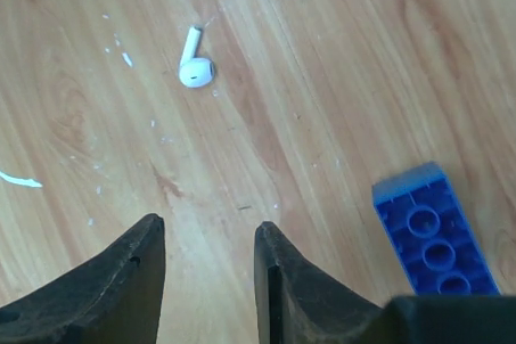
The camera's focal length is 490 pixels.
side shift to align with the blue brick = 9 cm to the right
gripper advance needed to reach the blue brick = 4 cm
